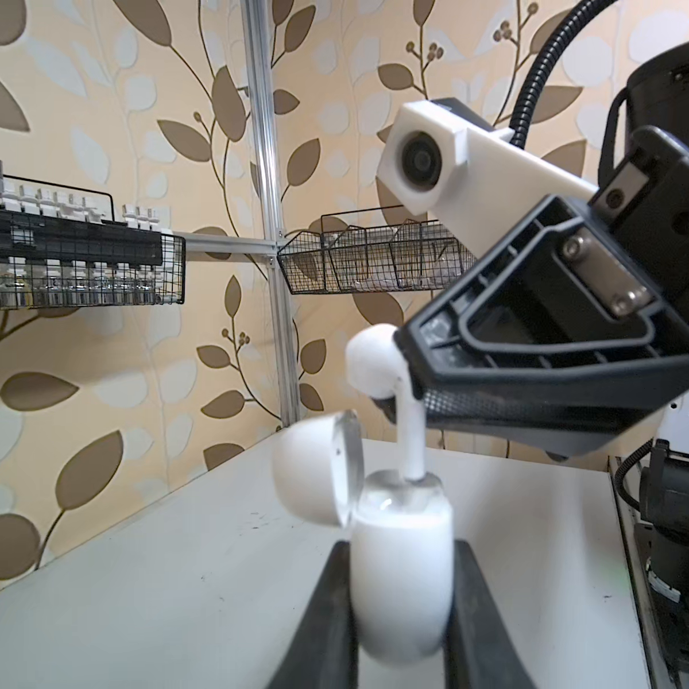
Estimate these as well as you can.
Determine whether the rounded lid at <312, 471> is down or up from the small white stemmed earbud at <370, 357> in the image. Down.
Which vertical direction in the image is the small white stemmed earbud at <370, 357> from the glossy white oval charging case at <401, 573>? Answer up or down. Up.
Does the width of the rounded lid at <312, 471> exceed 0.04 m? True or false? False.
